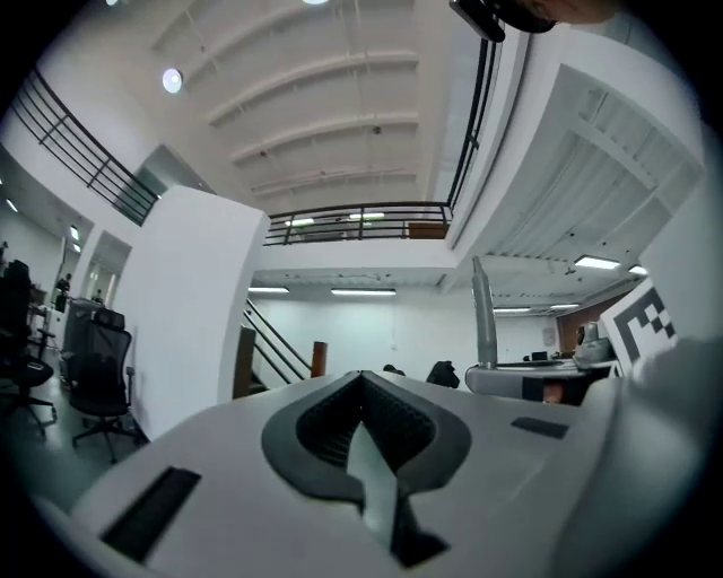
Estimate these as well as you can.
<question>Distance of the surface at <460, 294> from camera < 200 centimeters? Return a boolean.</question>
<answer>false</answer>
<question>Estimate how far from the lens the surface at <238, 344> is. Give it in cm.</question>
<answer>86.1 centimeters</answer>
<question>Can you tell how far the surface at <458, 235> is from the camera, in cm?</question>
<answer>197.7 centimeters</answer>
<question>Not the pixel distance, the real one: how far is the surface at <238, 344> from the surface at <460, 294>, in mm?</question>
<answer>3790 millimeters</answer>
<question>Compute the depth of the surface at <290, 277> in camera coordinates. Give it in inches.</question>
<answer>134.0 inches</answer>
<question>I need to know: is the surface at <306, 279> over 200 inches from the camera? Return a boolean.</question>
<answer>false</answer>
